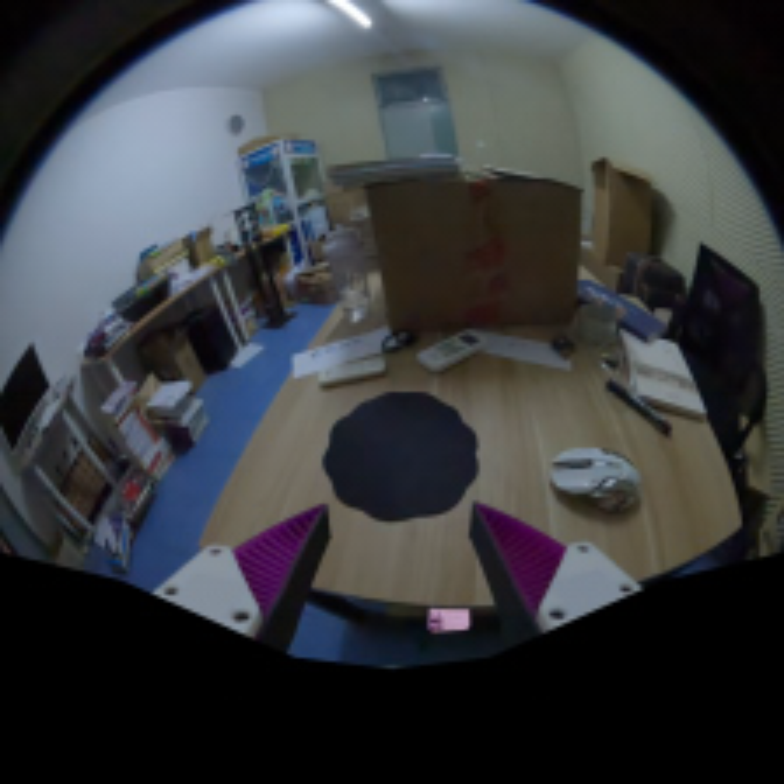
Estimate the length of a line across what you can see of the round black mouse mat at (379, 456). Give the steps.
True size ≈ 20.0 cm
Edges: (323, 456), (474, 456)
Apparent size = 474 - 323 = 151 px
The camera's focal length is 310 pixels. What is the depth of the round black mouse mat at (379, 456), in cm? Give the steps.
Distance = focal length · true size / apparent size = 310 · 20.0 / 151 = 41.1 cm
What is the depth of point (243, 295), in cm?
263.7
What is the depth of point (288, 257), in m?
2.948
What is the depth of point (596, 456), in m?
0.292
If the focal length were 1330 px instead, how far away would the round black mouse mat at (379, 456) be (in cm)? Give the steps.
Distance = focal length · true size / apparent size = 1330 · 20.0 / 151 = 176.2 cm
